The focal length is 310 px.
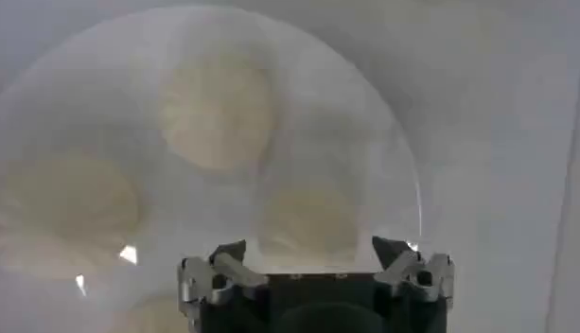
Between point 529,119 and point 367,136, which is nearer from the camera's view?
point 367,136

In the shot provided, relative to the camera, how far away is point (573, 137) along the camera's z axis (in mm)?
304

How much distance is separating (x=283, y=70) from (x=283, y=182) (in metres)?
0.083

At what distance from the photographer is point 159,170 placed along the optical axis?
0.219 metres

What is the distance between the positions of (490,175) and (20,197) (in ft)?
1.214

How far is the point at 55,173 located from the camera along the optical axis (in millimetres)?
200

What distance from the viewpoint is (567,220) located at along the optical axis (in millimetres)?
303

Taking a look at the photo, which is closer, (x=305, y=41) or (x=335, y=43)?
(x=305, y=41)

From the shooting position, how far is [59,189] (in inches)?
7.95

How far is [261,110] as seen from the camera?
0.754 feet

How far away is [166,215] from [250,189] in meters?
0.062

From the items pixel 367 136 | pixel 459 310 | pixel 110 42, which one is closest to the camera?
pixel 110 42

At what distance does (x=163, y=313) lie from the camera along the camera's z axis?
0.222m

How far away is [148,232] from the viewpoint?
21.9cm

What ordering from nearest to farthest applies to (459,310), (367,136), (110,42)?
(110,42) → (367,136) → (459,310)

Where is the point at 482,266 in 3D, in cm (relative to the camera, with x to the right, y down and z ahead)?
(18.3, 9.5, 28.5)

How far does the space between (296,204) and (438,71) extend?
0.173 m

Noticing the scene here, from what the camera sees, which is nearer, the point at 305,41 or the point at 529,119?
the point at 305,41

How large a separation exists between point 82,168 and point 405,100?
0.823ft

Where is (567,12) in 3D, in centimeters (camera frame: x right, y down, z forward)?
(27.4, -15.2, 29.9)

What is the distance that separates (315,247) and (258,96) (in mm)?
124

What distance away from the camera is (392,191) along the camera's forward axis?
248 millimetres

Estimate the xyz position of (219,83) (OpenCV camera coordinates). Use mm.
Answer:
(-49, -58, 220)
